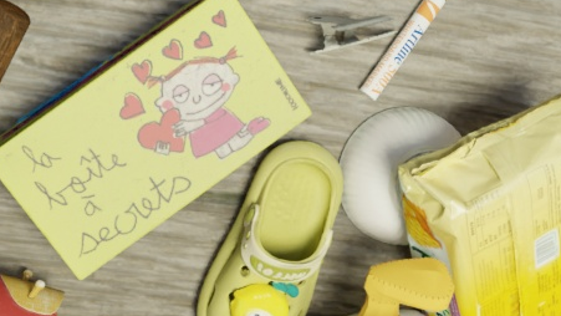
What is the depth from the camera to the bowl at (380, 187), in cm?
94.5
